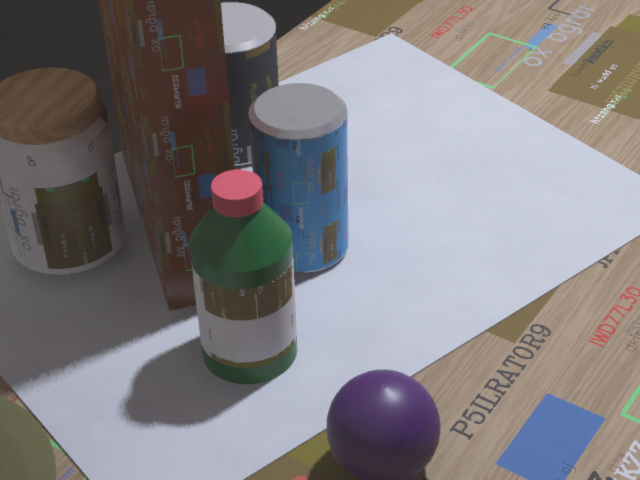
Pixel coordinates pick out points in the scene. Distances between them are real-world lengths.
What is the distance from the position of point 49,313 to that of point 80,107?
0.145 meters

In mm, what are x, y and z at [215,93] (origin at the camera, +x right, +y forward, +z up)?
(-64, 750, 89)

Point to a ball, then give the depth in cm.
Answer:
[383,426], 68.4 cm

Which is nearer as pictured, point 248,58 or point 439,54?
point 248,58

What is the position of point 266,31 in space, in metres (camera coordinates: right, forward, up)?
(-0.040, 0.924, 0.157)

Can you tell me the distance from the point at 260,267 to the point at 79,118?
17.3 cm

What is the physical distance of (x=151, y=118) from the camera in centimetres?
74.8

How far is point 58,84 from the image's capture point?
32.93 inches

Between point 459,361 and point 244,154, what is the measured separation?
10.46 inches

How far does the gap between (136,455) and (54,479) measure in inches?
2.14

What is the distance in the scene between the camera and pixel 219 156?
77.9 cm

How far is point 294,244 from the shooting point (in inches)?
33.59

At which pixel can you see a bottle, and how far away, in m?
(244, 283), 0.737 m

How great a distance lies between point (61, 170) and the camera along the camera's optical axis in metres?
0.817

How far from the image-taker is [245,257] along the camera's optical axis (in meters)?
0.731

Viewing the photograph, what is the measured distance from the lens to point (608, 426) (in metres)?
0.758

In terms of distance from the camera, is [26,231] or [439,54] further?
[439,54]

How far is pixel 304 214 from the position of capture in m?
0.836
